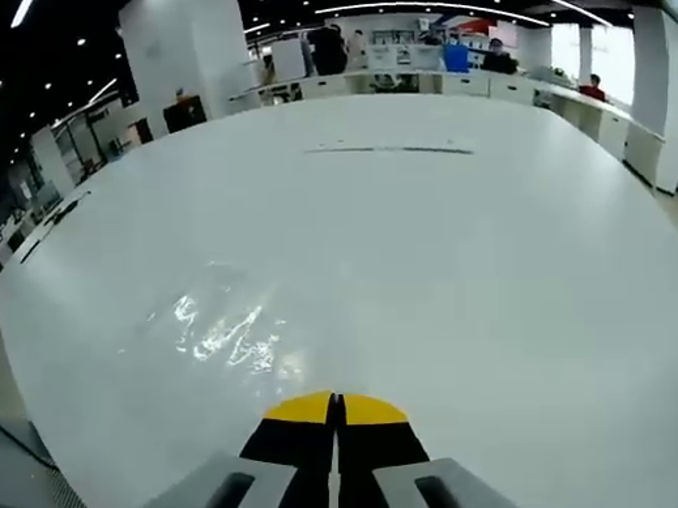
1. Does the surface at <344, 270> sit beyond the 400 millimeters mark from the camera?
nope
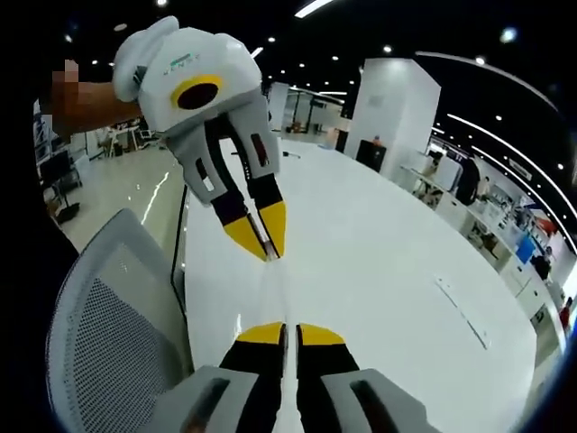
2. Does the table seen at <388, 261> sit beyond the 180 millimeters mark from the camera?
yep
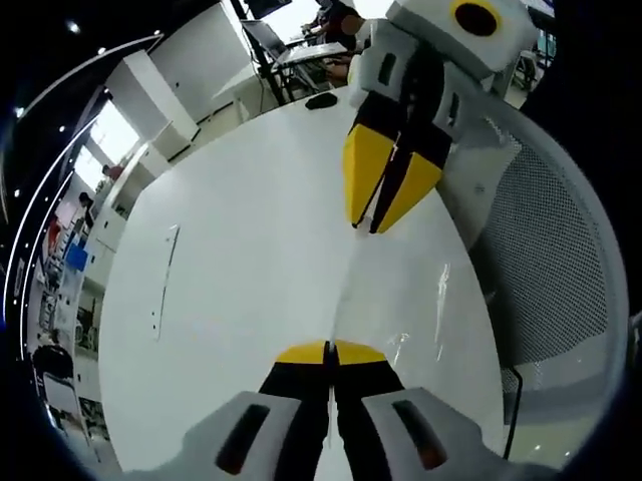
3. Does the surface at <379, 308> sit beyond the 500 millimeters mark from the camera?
nope
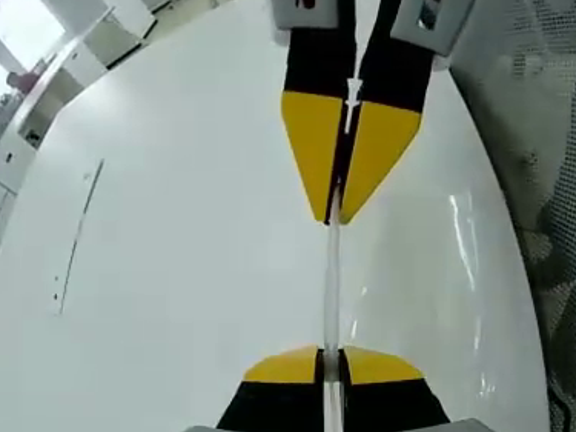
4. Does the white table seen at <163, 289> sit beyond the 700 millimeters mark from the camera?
nope
